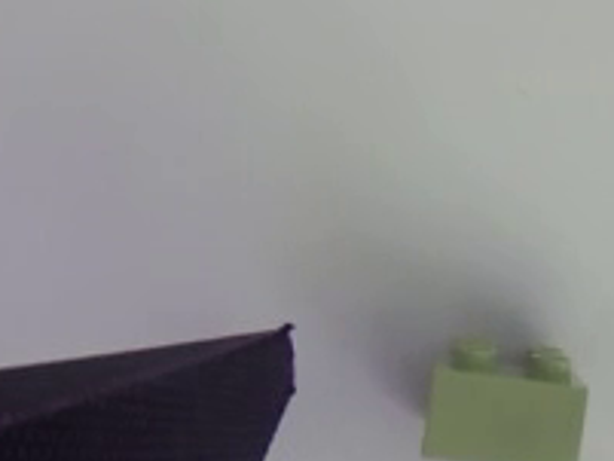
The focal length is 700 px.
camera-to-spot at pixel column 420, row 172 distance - 7 inches
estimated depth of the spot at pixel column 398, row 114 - 7 inches
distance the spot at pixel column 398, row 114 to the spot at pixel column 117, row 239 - 3 inches
